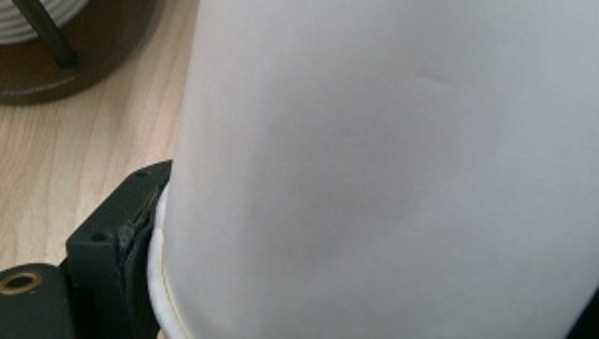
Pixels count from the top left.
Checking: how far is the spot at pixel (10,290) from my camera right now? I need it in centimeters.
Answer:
6.4
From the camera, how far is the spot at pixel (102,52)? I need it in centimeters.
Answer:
16.5
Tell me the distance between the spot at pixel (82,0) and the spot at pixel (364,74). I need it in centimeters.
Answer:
16.0
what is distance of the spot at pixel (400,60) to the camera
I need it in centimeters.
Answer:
4.2
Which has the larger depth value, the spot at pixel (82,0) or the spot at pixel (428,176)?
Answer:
spot at pixel (82,0)
